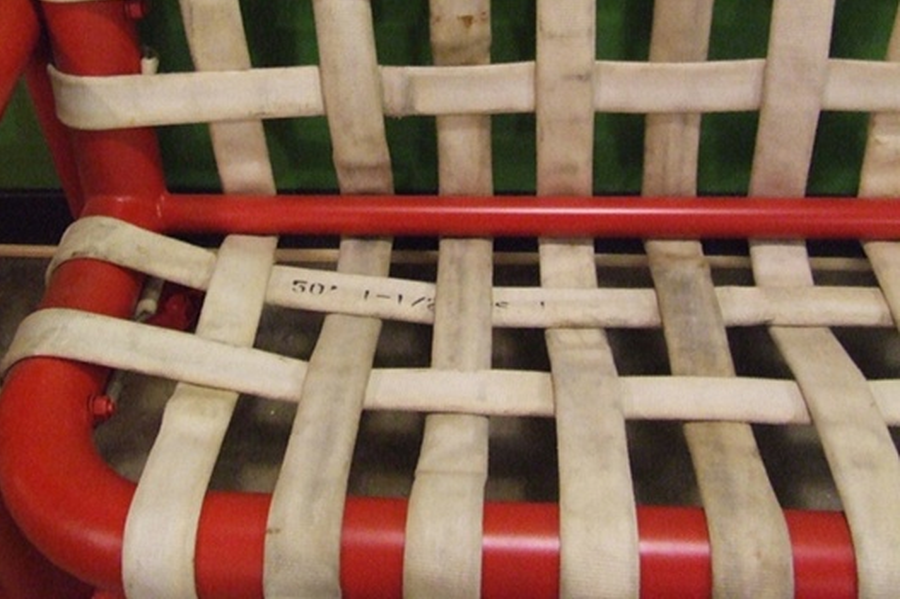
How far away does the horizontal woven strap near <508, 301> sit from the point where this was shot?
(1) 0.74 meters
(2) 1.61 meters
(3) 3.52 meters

2

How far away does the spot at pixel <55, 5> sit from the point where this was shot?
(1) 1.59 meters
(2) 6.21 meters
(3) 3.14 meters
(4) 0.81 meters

1

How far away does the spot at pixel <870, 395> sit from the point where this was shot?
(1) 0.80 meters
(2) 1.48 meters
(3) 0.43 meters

2

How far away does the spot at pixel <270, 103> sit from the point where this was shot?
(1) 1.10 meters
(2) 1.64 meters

2

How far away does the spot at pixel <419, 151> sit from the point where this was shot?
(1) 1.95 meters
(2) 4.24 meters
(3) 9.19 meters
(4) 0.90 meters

1

